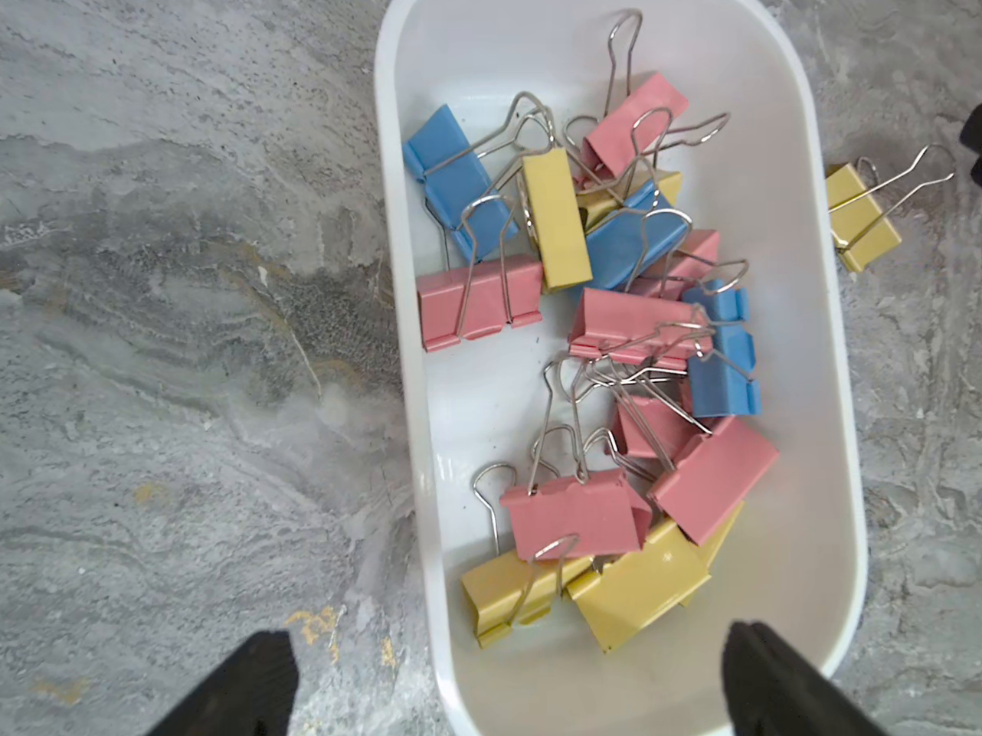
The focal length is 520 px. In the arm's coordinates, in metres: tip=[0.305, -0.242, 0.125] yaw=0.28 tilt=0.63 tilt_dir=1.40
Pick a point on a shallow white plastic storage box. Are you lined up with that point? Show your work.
Shallow white plastic storage box: pixel (502, 18)
Going straight down, the gripper lands at: (455, 567)
Gap right in the image: about 0.019 m
Gap up in the image: about 0.164 m
Image right, in the arm's axes = (cos(yaw), sin(yaw)) = (cos(0.28), sin(0.28)) = (0.961, 0.276)
Image up, in the arm's axes = (-sin(yaw), cos(yaw)) = (-0.276, 0.961)
Move = gap right * image right + gap up * image up = 0.019 * (0.961, 0.276) + 0.164 * (-0.276, 0.961) = (-0.027, 0.163) m
New position = tip + move = (0.305, -0.242) + (-0.027, 0.163) = (0.278, -0.079) m
Length of the move = sqrt((-0.027)^2 + 0.163^2) = 0.165 m
Lined up (within 0.02 m)? 0.165 >= 0.02, so no
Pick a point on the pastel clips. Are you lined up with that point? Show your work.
Pastel clips: pixel (590, 328)
Going straight down, the gripper lands at: (455, 567)
Gap right in the image: about 0.057 m
Gap up in the image: about 0.067 m
Image right, in the arm's axes = (cos(yaw), sin(yaw)) = (cos(0.28), sin(0.28)) = (0.961, 0.276)
Image up, in the arm's axes = (-sin(yaw), cos(yaw)) = (-0.276, 0.961)
Move = gap right * image right + gap up * image up = 0.057 * (0.961, 0.276) + 0.067 * (-0.276, 0.961) = (0.036, 0.080) m
New position = tip + move = (0.305, -0.242) + (0.036, 0.080) = (0.341, -0.162) m
Length of the move = sqrt(0.036^2 + 0.080^2) = 0.088 m
Lined up (within 0.02 m)? 0.088 >= 0.02, so no
